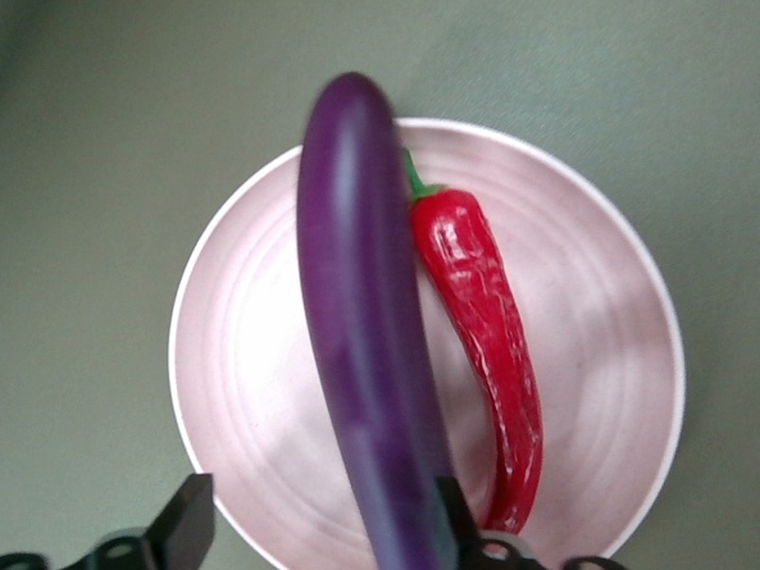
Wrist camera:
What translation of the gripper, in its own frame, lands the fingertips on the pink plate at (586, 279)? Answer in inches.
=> right by 3.8 inches; up by 2.8 inches; forward by 1.0 inches
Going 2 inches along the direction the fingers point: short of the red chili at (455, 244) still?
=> no
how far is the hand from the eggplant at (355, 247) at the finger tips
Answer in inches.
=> about 3.2 inches
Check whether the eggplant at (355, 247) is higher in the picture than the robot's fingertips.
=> yes
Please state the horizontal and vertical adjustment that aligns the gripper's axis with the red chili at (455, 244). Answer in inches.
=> right by 1.9 inches; up by 3.3 inches
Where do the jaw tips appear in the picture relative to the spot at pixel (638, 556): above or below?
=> above
